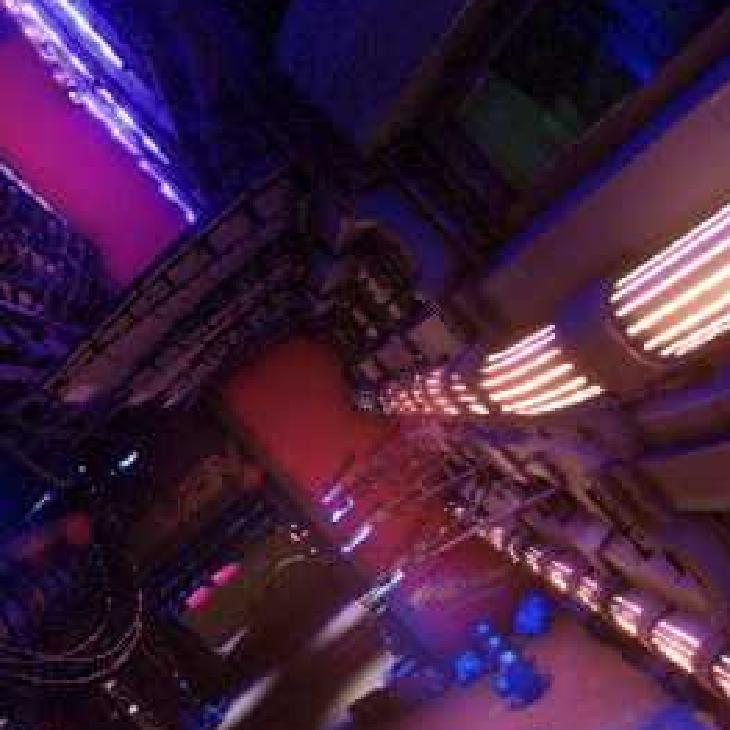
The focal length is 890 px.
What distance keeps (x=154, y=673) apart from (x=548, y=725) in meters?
30.6

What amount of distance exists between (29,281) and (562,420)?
1750 centimetres

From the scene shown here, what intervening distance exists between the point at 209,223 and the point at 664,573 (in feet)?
25.0

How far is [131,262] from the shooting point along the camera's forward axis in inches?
1159

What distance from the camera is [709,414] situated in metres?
8.57

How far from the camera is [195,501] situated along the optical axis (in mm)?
31021

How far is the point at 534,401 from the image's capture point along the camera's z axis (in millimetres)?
8706

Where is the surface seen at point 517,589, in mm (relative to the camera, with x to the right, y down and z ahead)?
(4748, 7516, 29986)

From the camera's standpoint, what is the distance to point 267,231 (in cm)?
1359

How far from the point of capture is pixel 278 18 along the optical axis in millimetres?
9689

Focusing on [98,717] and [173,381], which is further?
[98,717]

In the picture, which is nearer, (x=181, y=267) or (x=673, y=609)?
(x=181, y=267)

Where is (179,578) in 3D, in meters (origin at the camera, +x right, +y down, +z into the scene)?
(-7.50, 8.59, 34.10)

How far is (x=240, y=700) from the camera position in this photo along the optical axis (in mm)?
47854

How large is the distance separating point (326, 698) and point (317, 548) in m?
9.90

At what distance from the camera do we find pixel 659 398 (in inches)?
360

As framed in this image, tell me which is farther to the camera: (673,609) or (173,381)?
(173,381)

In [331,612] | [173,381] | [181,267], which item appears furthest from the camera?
[331,612]

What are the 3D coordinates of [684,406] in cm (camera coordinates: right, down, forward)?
(272, 46, 874)

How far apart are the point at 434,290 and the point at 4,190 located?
44.4ft

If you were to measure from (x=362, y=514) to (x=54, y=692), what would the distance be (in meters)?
16.3

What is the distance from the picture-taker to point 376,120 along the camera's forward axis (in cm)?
870

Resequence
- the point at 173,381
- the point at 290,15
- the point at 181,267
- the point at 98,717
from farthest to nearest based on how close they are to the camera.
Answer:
the point at 98,717 → the point at 173,381 → the point at 181,267 → the point at 290,15
